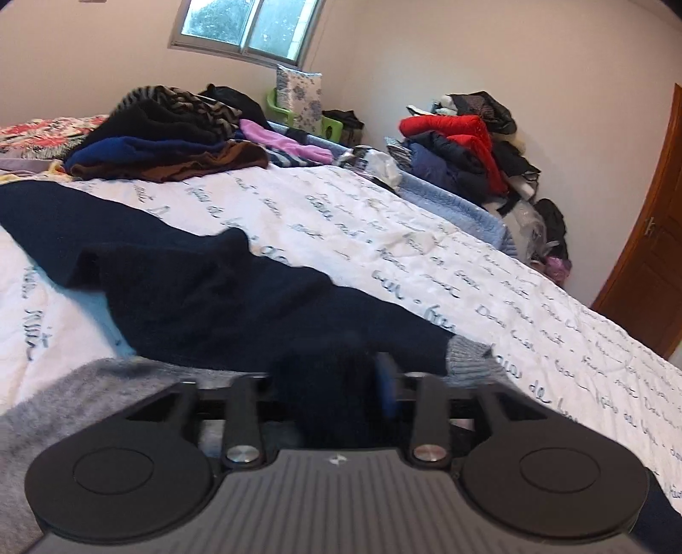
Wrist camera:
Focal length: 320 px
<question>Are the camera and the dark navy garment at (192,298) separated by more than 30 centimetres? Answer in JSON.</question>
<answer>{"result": false}</answer>
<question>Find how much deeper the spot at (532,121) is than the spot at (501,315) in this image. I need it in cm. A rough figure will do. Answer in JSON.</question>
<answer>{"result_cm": 142}</answer>
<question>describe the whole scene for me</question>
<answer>it's a bedroom seen from low over a bed, with clothes spread out in front and more heaped up towards the back. the walls are pale, with a sliding window at the back and a brown door on the right. the gripper is at the bottom of the view.</answer>
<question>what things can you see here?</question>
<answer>there's a bed with a white printed sheet, piles of clothes, a window, a patterned cushion and a wooden door.</answer>
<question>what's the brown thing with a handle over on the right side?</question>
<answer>that's a wooden door.</answer>
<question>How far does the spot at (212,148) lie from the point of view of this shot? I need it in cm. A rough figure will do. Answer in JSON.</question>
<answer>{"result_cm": 43}</answer>
